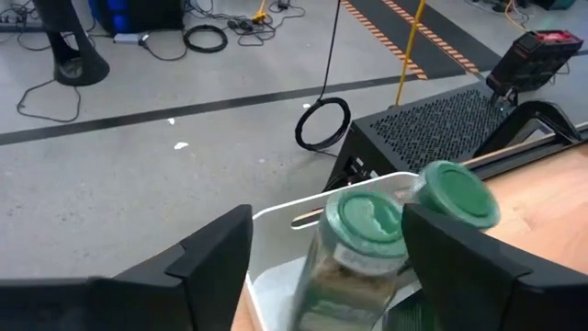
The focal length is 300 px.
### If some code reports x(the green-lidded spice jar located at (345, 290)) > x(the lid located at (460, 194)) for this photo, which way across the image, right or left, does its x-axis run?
left

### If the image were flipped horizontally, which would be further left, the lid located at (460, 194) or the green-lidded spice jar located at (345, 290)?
the lid

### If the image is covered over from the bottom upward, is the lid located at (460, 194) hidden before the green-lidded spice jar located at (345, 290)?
no

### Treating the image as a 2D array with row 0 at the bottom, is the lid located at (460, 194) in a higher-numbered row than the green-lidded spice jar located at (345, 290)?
yes

